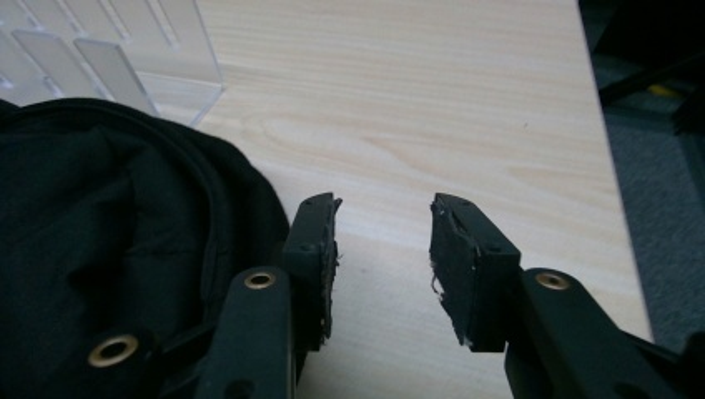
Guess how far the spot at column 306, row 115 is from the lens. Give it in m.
0.240 metres.
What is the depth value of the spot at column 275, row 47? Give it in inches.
11.5 inches.
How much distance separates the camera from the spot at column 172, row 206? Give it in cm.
13.7 centimetres.
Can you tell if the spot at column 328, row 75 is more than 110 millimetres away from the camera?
Yep.
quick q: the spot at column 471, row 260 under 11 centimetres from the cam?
Yep.
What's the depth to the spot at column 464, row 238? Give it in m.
0.079 metres.
